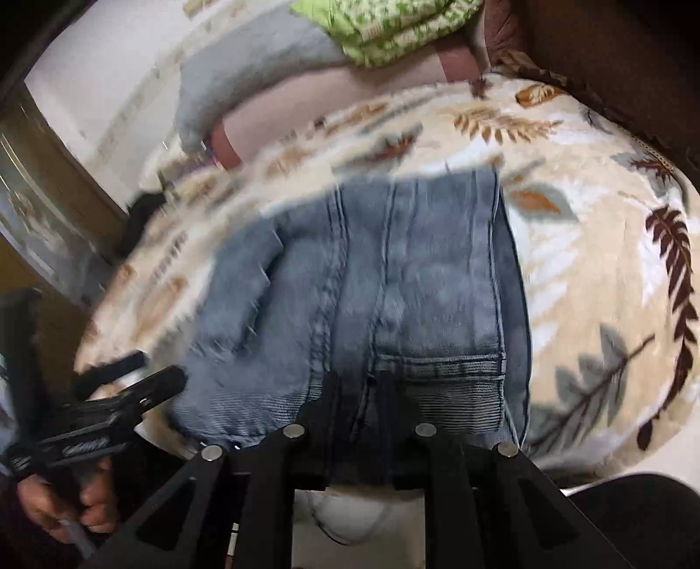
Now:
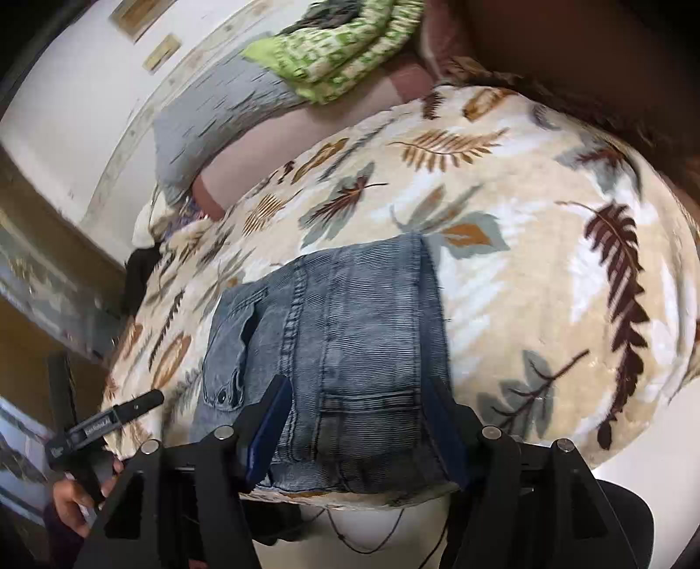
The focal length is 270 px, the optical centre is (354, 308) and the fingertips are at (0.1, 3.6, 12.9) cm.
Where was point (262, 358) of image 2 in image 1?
[291, 299]
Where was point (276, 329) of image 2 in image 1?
[313, 265]
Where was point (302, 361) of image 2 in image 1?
[349, 308]
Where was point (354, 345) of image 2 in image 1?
[419, 292]
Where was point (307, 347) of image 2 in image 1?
[356, 290]
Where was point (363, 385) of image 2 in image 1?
[431, 344]
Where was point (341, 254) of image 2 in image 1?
[401, 185]
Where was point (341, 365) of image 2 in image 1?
[402, 317]
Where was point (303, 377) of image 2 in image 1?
[350, 328]
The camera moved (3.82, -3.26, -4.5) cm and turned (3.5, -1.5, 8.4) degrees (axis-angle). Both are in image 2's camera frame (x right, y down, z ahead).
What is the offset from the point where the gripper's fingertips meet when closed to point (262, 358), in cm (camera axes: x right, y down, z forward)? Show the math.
Same point in image 1: (291, 299)
Lens distortion: too large to triangulate
Depth by eye ≈ 20.3 cm
Right of the camera ≈ -7.3 cm
Down from the camera ≈ 4.0 cm
Offset = (right, down, depth) - fingertips = (-7.3, 4.0, 20.3) - (0.1, 3.6, 12.9) = (-7.4, 0.4, 7.4) cm
Would the fingertips close on that exact spot? no
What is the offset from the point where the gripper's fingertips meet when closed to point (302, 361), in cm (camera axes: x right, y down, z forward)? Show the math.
Same point in image 1: (349, 308)
Lens distortion: small
With the camera's turn undone = (349, 308) rotated by (-3.5, 1.5, -8.4) degrees = (357, 325)
Disparity in x = 357 - 302 = 55 px
Pixels from centre = 357 - 354 = 3 px
Depth = (focal length × move right - pixels from centre × move ahead) / disparity = (270 × 3.82 - 3 × (-4.5)) / 55 = (1031.4 - (-13.5)) / 55 = 1044.9 / 55 = 19.0 cm
Right of the camera = (x - centre x) × depth / focal length = (302 - 354) × 19.0 / 270 = -3.7 cm
Down from the camera = (y - centre y) × depth / focal length = (361 - 308) × 19.0 / 270 = 3.7 cm
Offset = (right, down, depth) - fingertips = (-3.7, 3.7, 19.0) - (0.1, 3.6, 12.9) = (-3.8, 0.1, 6.1) cm
Would the fingertips close on that exact spot? no
